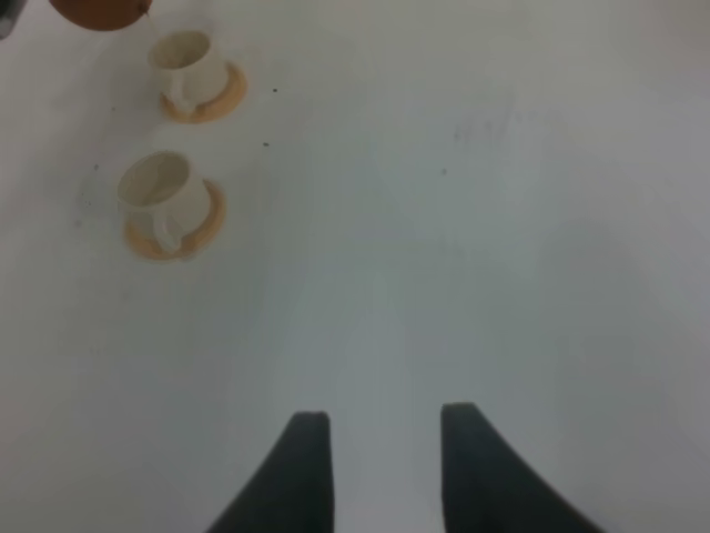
Checking: how far is point (135, 380) from my camera right now?
14.2 in.
Point (127, 59) closer than point (535, 374)? Write 1 for yes and 0 for no.
0
Are the camera and point (447, 106) more than 30 in apart? Write 1 for yes and 0 for no.
0
